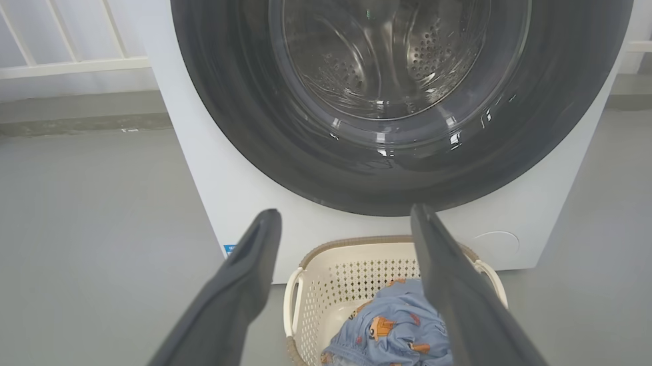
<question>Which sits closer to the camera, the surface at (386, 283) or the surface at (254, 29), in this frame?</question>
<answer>surface at (254, 29)</answer>
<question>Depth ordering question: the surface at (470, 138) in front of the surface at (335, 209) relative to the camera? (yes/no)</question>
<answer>Yes</answer>
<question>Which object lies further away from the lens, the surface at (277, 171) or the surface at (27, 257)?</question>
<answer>surface at (27, 257)</answer>
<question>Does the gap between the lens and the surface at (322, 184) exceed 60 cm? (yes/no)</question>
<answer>No</answer>
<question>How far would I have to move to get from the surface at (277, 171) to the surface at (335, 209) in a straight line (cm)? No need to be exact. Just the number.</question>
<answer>12</answer>
